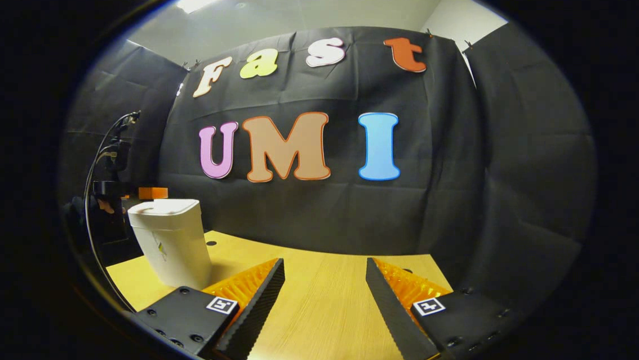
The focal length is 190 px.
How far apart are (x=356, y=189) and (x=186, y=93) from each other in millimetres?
1257

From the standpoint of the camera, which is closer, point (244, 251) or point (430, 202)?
point (430, 202)

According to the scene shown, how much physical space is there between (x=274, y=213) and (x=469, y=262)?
90.0cm

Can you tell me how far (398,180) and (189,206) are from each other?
2.151 ft

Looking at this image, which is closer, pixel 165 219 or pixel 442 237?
pixel 165 219

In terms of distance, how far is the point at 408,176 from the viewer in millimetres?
594

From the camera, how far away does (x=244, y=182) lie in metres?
0.75

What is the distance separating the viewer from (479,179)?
20.63 inches

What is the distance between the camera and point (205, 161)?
782mm

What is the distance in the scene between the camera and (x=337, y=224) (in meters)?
0.67

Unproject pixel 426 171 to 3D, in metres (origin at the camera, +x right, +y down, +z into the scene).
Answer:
(0.375, -0.040, 0.575)

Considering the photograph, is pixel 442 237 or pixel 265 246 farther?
pixel 265 246

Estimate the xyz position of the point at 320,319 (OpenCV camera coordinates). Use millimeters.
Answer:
(0, 359, 311)

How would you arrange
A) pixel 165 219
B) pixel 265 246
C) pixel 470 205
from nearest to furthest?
pixel 165 219
pixel 470 205
pixel 265 246

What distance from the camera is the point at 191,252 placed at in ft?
1.16

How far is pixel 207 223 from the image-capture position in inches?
33.02

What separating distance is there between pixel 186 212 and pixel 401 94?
2.642 feet

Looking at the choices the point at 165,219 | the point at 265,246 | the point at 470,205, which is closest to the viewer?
the point at 165,219

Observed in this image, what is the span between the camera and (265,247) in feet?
2.36

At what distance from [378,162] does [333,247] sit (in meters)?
0.40

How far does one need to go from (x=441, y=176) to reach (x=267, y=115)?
0.72 m

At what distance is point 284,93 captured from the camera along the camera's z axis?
0.69 m

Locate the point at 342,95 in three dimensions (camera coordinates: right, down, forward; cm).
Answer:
(8.3, -36.2, 62.7)
